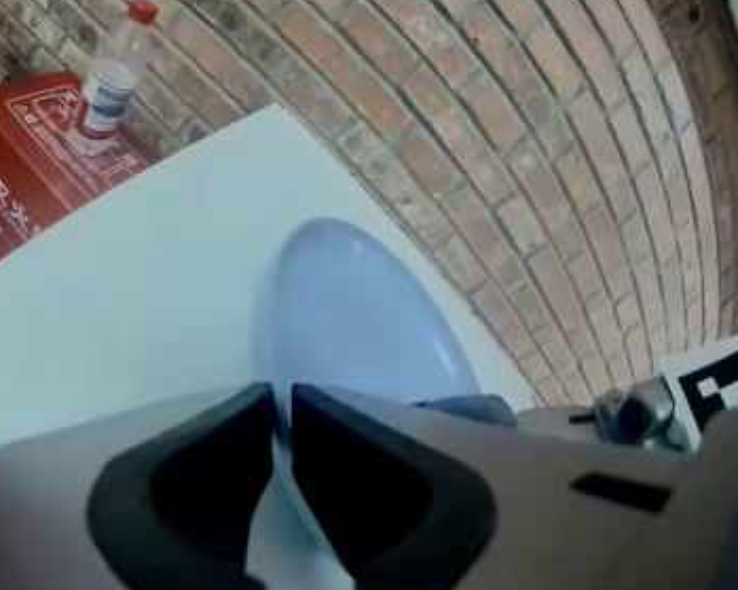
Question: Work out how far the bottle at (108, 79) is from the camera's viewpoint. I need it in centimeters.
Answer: 22.2

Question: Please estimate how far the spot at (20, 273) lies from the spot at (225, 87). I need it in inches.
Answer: 16.6

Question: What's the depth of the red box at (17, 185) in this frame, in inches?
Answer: 9.3

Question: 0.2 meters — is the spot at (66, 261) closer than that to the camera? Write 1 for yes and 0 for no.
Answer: 1

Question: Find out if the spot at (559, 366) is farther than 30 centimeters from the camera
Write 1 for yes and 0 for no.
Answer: 1

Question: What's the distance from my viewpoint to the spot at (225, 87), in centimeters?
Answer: 35.8

